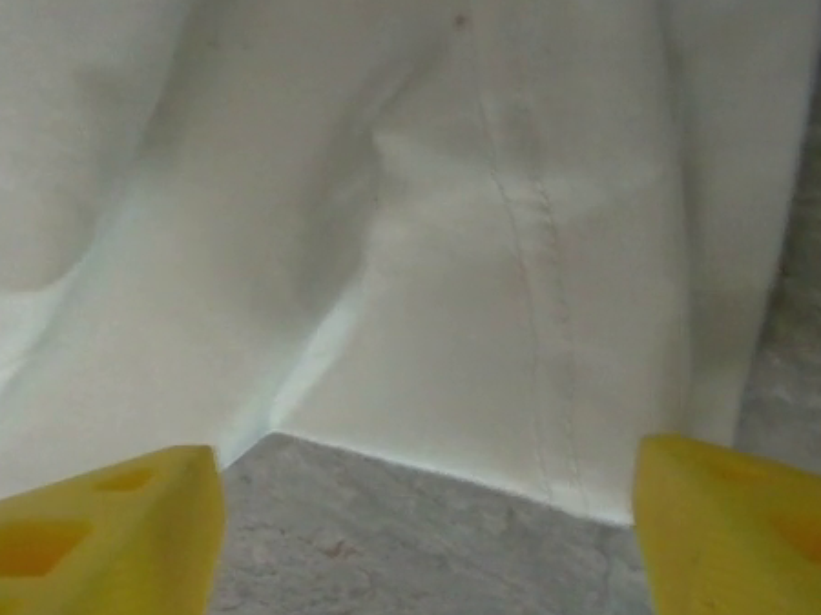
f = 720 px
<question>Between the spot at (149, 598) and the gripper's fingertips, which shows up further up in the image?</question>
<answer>The gripper's fingertips are further up in the image.</answer>
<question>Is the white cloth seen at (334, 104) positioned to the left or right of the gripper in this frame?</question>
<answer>Pretty sure it's left.</answer>
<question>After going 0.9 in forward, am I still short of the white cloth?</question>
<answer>yes</answer>
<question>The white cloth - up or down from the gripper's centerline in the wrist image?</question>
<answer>Direction: up.</answer>
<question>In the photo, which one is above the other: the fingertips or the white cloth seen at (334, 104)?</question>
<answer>The white cloth seen at (334, 104) appears above the fingertips in the photo.</answer>
